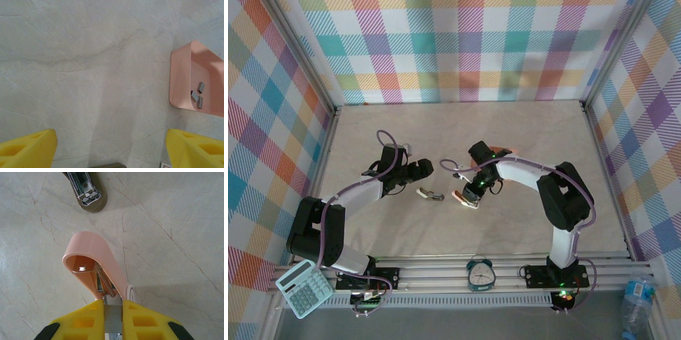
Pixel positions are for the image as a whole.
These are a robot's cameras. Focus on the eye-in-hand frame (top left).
| the staples near (195, 96) fingertip range (cm) | 27.8 |
| TCP lateral offset to the smooth pink tray near (180, 80) (cm) | right 12.5 |
| forward gripper travel left to the smooth pink tray near (180, 80) (cm) | 15.4 |
